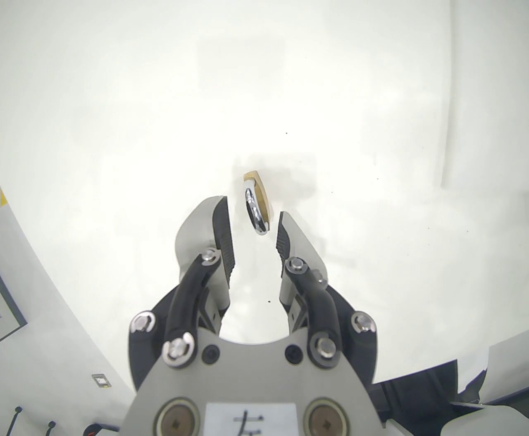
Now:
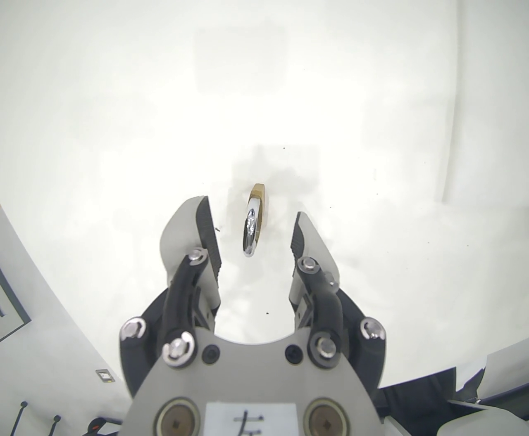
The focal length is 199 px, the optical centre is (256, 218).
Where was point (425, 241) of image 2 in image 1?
[425, 229]
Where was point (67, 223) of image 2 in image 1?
[72, 213]
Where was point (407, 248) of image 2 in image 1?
[408, 236]
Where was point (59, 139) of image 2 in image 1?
[68, 129]
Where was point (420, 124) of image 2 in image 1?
[417, 114]
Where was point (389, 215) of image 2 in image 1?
[389, 203]
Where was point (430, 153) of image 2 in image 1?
[428, 142]
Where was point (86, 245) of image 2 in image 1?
[91, 235]
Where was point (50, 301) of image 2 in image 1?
[47, 303]
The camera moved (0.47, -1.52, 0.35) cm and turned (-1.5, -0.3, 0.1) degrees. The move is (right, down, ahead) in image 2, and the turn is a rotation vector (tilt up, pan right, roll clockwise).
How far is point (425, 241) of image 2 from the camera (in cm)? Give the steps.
In image 1: (425, 229)
Lens distortion: too large to triangulate
Estimated depth ≈ 16.5 cm
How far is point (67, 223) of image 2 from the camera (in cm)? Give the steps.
In image 1: (72, 213)
Lens distortion: too large to triangulate
Estimated depth ≈ 18.8 cm
